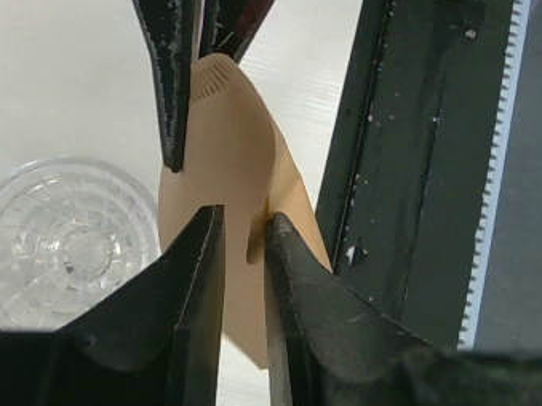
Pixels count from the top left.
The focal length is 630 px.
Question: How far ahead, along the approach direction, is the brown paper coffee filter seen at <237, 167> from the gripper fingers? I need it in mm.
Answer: ~14 millimetres.

